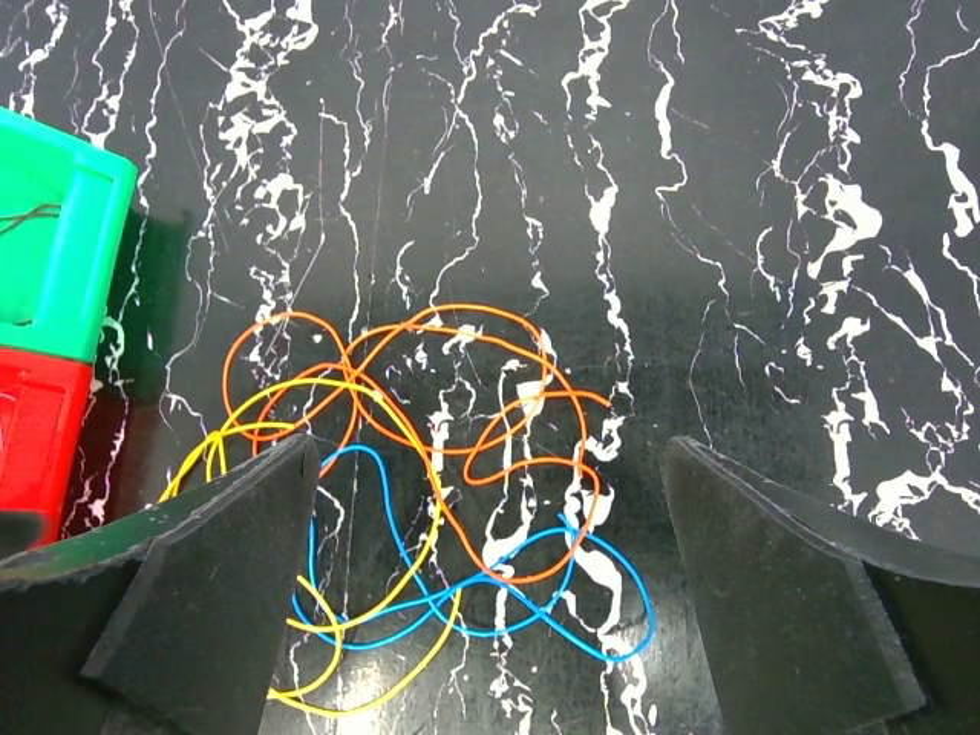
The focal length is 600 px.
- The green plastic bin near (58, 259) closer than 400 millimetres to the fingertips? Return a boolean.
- true
